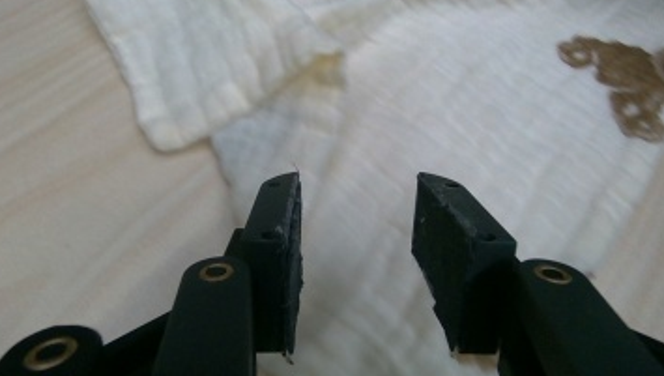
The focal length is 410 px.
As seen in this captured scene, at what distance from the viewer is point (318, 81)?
0.185m

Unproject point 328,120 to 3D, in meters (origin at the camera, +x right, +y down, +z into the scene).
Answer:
(-0.002, -0.029, 0.177)

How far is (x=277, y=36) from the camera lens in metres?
0.194

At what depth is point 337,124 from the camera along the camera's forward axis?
177 mm

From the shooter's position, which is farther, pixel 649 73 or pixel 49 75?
pixel 649 73

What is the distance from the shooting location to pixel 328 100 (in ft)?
0.597

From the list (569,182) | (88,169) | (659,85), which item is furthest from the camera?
(659,85)

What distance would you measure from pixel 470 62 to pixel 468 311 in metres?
0.158

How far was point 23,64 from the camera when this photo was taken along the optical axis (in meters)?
0.173

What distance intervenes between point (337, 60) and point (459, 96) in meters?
0.059

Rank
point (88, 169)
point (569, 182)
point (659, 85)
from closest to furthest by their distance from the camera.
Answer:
point (88, 169) < point (569, 182) < point (659, 85)

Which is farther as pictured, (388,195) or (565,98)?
(565,98)

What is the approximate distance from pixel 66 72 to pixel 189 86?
5.4 centimetres

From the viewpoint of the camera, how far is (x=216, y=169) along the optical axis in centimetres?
16.2

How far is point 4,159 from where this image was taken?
15.4 centimetres

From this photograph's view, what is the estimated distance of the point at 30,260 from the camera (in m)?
0.140

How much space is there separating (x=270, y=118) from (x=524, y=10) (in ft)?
0.506

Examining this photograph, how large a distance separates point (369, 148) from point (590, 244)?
9.7 cm

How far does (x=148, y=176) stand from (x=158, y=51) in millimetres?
64

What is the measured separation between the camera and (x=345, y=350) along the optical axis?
14.0 cm

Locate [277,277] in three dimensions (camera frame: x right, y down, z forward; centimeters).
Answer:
(-1.0, 1.6, 7.4)

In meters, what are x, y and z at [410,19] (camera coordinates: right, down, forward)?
(0.040, -0.087, 0.208)

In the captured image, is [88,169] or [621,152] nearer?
[88,169]
